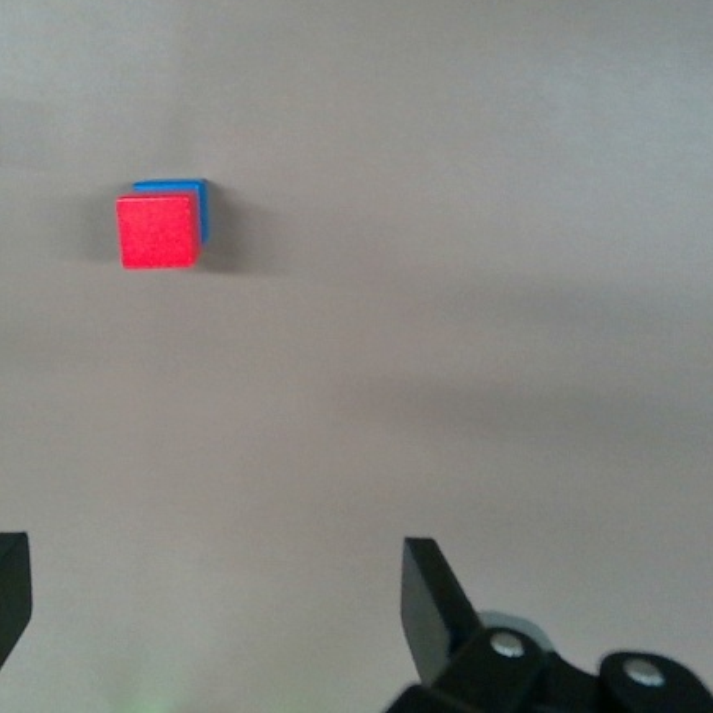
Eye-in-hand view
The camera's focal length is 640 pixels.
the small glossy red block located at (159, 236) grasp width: 5.4 cm
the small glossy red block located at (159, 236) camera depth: 42.6 cm
